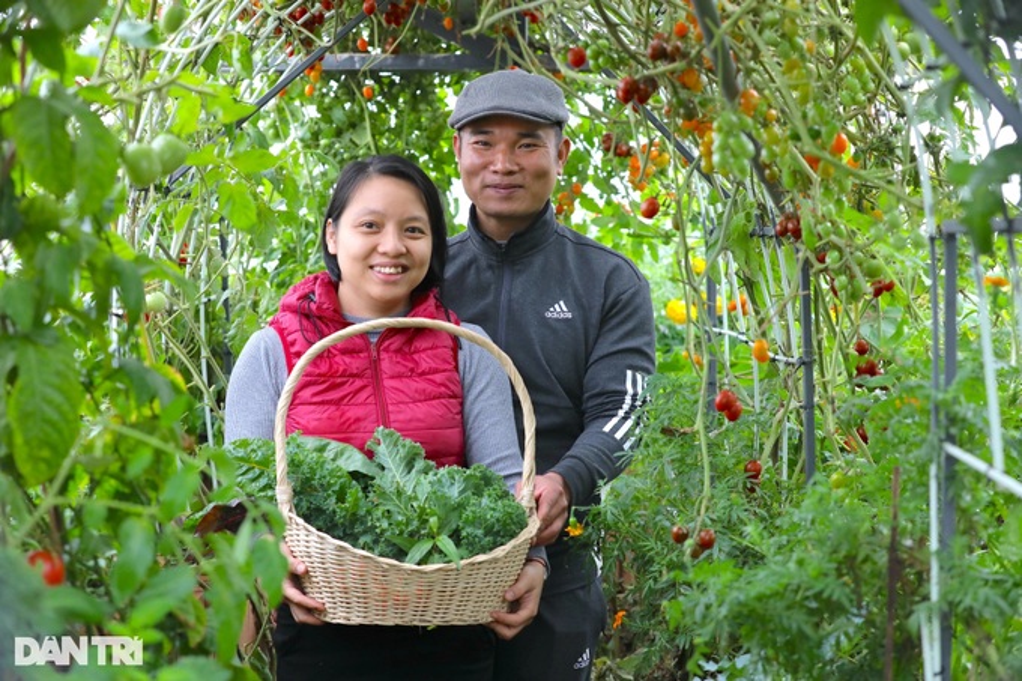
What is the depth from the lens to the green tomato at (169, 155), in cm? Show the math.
Edges: (161, 134), (175, 171)
True size parallel to the image plane ≈ 4.5 cm
Size in pixels = sqrt((175 - 161)^2 + (171 - 134)^2) = 40 px
Focal length ≈ 1290 px
Depth = focal length * true size / size in pixels = 1290 * 4.5 / 40 = 145.1 cm
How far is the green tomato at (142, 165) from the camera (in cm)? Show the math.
Edges: (141, 143), (141, 188)
True size parallel to the image plane ≈ 4.8 cm
Size in pixels = 188 - 143 = 45 px
Depth = focal length * true size / size in pixels = 1290 * 4.8 / 45 = 137.6 cm
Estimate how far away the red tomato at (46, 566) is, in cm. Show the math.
Edges: (34, 551), (62, 584)
True size parallel to the image plane ≈ 3.8 cm
Size in pixels = sqrt((62 - 34)^2 + (584 - 551)^2) = 43 px
Depth = focal length * true size / size in pixels = 1290 * 3.8 / 43 = 114.0 cm
